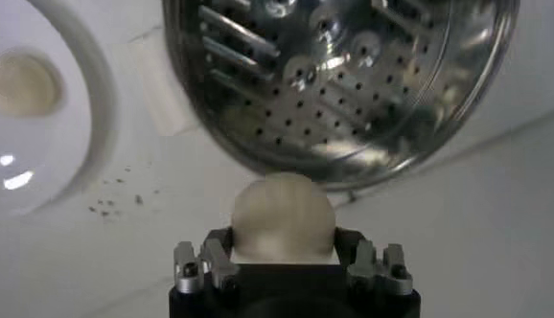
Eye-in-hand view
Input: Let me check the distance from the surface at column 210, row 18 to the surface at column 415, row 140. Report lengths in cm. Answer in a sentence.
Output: My estimate is 23.1 cm.
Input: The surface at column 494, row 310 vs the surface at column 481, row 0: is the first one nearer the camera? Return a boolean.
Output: false
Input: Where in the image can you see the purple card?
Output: I don't see any purple card in this image.
